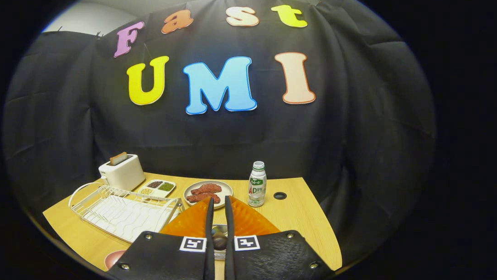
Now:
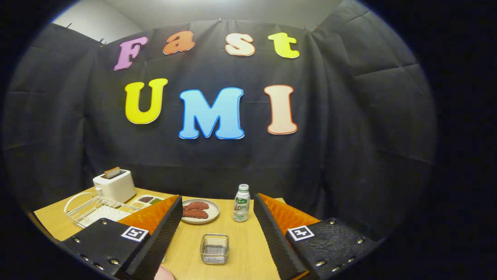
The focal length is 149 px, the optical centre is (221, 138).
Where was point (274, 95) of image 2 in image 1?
[286, 62]
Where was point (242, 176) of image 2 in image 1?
[257, 152]
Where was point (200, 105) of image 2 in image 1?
[206, 77]
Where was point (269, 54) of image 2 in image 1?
[275, 24]
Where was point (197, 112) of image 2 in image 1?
[203, 85]
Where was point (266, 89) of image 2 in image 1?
[277, 57]
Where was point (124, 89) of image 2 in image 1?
[126, 72]
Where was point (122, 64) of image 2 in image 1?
[122, 50]
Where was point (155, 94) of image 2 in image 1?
[157, 73]
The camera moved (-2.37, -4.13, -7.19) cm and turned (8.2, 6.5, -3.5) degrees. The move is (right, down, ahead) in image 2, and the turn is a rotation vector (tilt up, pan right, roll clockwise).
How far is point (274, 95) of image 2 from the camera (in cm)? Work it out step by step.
Match in image 1: (286, 62)
Lens distortion: too large to triangulate
Estimated depth ≈ 73.0 cm
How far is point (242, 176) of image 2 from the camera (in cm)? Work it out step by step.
Match in image 1: (257, 152)
Lens distortion: too large to triangulate
Estimated depth ≈ 76.7 cm
